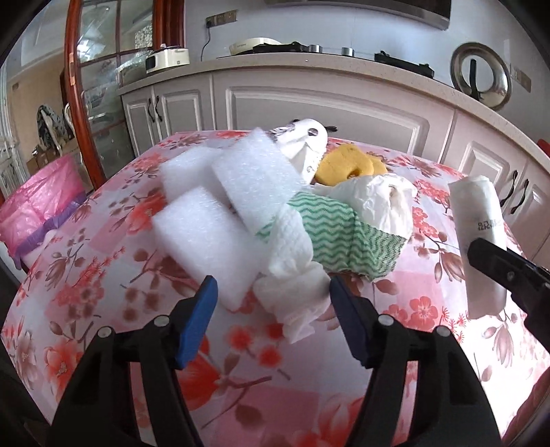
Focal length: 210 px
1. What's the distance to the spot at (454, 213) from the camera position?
around 10.1 cm
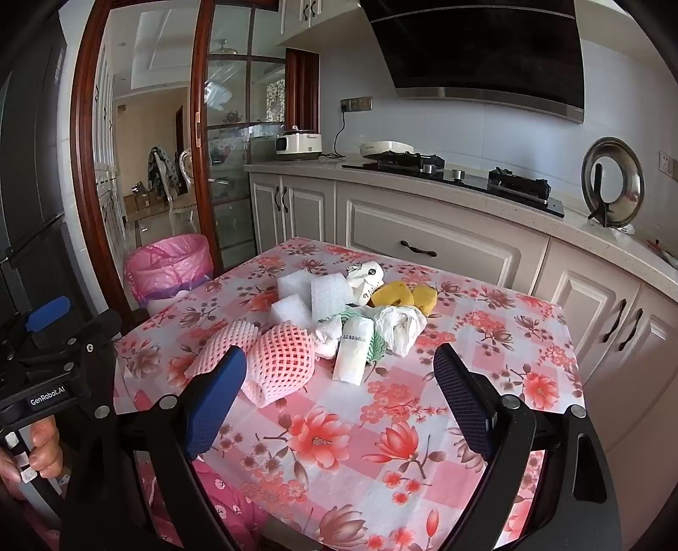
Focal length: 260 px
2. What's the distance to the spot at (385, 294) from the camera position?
around 45.5 cm
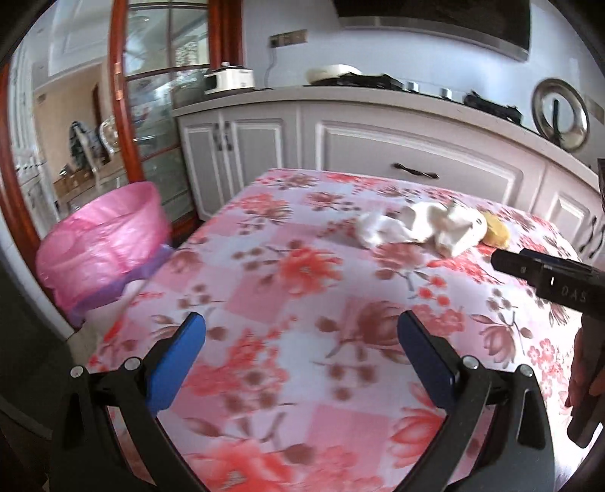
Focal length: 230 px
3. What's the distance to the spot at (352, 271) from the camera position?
around 25.1 cm
